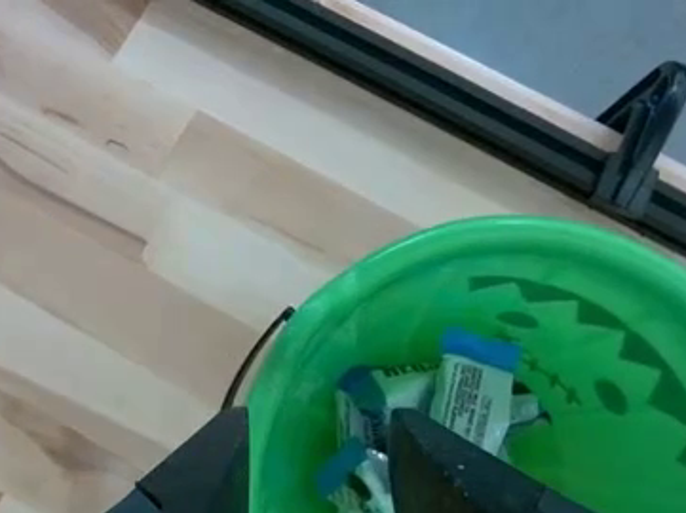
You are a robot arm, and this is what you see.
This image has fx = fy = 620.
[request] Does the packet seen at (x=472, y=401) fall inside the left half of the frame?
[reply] no
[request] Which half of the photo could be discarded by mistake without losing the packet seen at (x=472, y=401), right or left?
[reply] left
